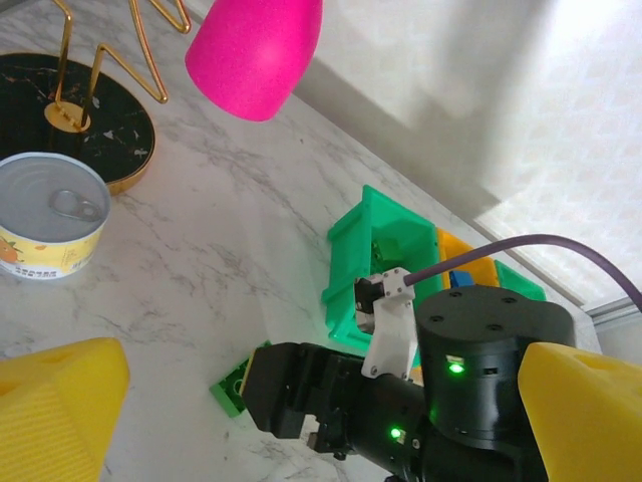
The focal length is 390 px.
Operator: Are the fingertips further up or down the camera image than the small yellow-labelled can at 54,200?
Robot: down
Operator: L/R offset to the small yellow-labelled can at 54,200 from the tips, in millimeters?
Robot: 191 mm to the left
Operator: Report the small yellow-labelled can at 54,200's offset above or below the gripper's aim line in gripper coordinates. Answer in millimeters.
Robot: 38 mm down
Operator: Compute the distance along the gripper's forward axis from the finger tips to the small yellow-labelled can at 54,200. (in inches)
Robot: 7.1 in
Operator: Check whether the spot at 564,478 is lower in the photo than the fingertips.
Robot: yes
